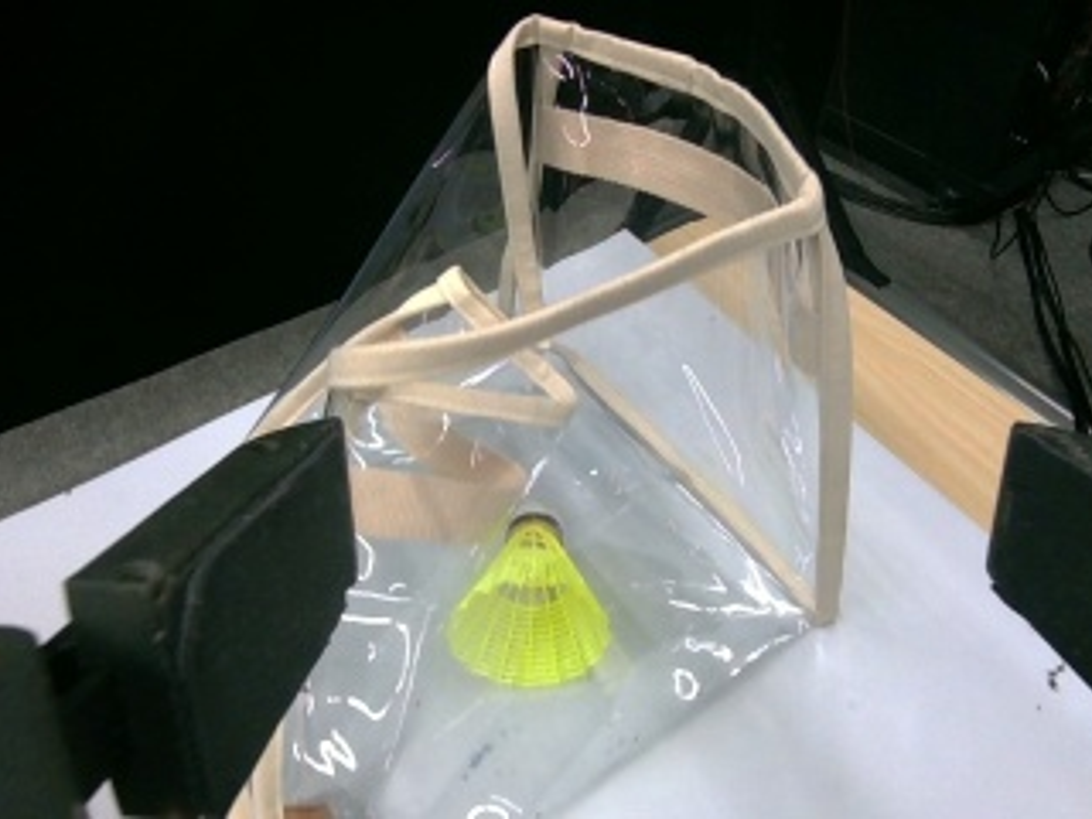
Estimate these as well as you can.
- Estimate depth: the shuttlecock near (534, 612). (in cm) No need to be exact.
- Approx. 30cm
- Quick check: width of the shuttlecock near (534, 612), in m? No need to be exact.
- Approx. 0.06m
